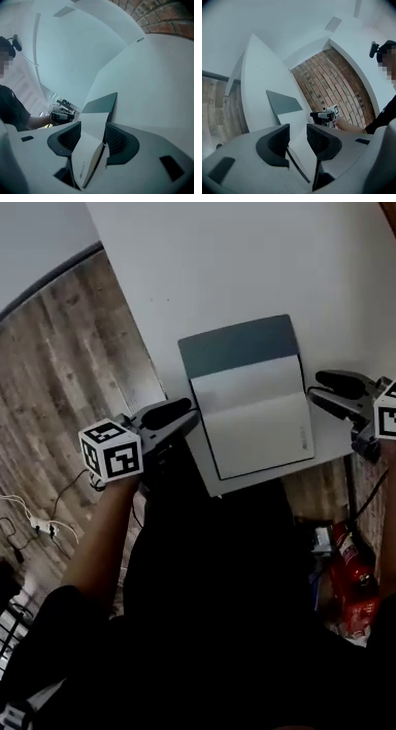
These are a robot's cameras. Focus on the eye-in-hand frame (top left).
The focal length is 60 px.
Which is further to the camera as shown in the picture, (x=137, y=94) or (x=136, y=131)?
(x=137, y=94)

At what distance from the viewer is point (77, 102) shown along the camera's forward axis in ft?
5.571

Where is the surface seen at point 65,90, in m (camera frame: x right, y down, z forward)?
(-0.816, -0.172, 1.369)

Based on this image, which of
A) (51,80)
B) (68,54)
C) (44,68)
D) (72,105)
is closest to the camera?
(68,54)

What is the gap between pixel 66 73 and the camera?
97.5 cm

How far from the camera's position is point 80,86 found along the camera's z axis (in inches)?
45.43

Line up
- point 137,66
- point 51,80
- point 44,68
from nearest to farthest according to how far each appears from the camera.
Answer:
point 137,66 < point 44,68 < point 51,80

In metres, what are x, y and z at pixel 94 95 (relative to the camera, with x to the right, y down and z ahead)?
(-0.018, -0.011, 0.369)

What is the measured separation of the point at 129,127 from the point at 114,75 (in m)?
0.296

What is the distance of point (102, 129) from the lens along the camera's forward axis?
0.158 metres

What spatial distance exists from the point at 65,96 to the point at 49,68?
0.891m

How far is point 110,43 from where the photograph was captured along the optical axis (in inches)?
18.82

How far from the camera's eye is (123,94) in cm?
17.9

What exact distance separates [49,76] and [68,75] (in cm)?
64.7

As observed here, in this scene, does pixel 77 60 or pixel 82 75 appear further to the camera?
pixel 82 75

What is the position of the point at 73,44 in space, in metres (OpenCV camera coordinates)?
(-0.317, -0.703, 0.566)

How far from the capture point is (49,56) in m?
0.734

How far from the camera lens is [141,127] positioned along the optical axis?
0.298 feet

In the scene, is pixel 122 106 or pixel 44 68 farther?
pixel 44 68

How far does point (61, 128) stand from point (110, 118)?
0.460ft

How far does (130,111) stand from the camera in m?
0.130

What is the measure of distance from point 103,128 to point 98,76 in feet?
1.589

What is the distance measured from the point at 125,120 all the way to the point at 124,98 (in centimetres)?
6.8
